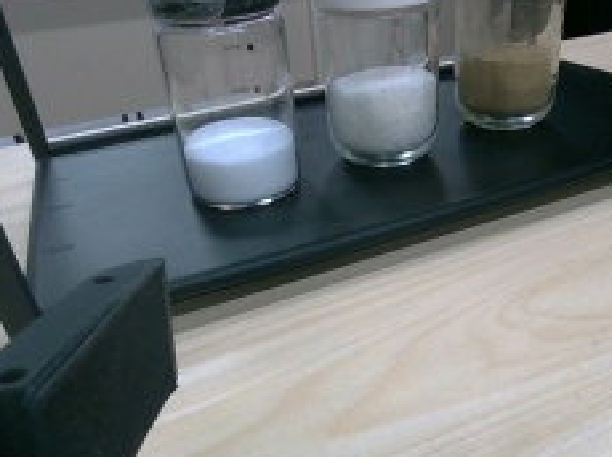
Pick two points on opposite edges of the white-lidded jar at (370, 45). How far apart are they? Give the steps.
Real span: about 5.6 cm
Endpoints: (323, 45), (437, 45)
Span in pixels = 437 - 323 = 114 px
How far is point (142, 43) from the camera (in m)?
1.49
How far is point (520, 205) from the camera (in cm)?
28.3
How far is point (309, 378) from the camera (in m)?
0.19
